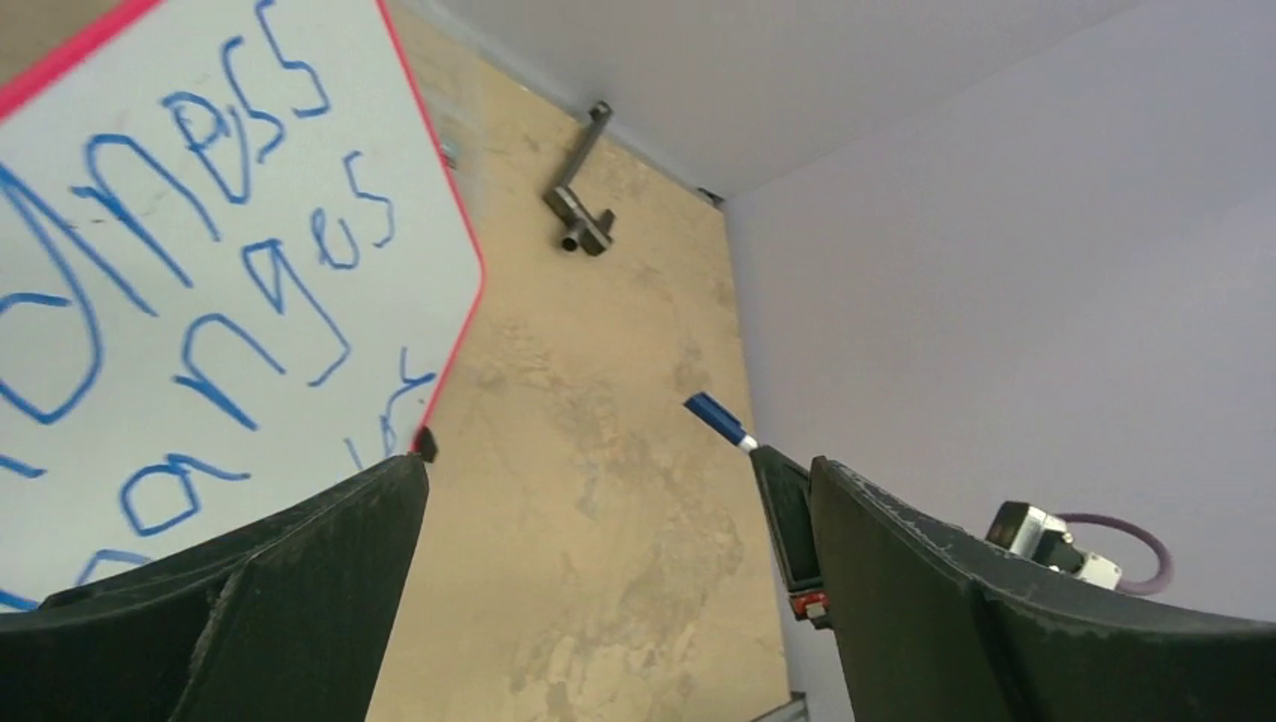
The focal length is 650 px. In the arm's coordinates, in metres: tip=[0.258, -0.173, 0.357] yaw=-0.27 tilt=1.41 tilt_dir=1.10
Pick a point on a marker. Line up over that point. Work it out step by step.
Marker: at (729, 424)
Going straight down, the gripper lands at: (131, 595)
Gap right in the picture ~ 0.209 m
Gap up in the picture ~ 0.100 m
Picture right, in the arm's axes = (cos(yaw), sin(yaw)) = (cos(-0.27), sin(-0.27)) = (0.964, -0.267)
Picture up, in the arm's axes = (-sin(yaw), cos(yaw)) = (0.267, 0.964)
Move = gap right * picture right + gap up * picture up = 0.209 * (0.964, -0.267) + 0.100 * (0.267, 0.964) = (0.228, 0.041) m
New position = tip + move = (0.258, -0.173) + (0.228, 0.041) = (0.486, -0.132) m
Length of the move = sqrt(0.228**2 + 0.041**2) = 0.232 m
Lined up before the move (within 0.02 m)? 0.232 >= 0.02, so no
